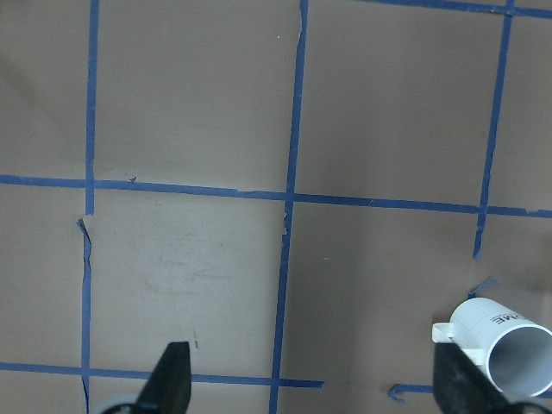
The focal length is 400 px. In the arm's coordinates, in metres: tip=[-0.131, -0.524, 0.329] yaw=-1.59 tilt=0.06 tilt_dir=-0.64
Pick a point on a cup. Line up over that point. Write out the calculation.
Cup: at (511, 347)
Where the gripper would land: (281, 238)
Error right in the picture ~ 0.273 m
Error up in the picture ~ -0.134 m
Picture right, in the arm's axes = (cos(yaw), sin(yaw)) = (cos(-1.59), sin(-1.59)) = (-0.019, -1.000)
Picture up, in the arm's axes = (-sin(yaw), cos(yaw)) = (1.000, -0.019)
Move = error right * picture right + error up * picture up = 0.273 * (-0.019, -1.000) + (-0.134) * (1.000, -0.019) = (-0.139, -0.270) m
Goal = tip + move = (-0.131, -0.524) + (-0.139, -0.270) = (-0.270, -0.794) m
Distance to move = sqrt((-0.139)**2 + (-0.270)**2) = 0.304 m
Already lined up (within 0.02 m)? 0.304 >= 0.02, so no
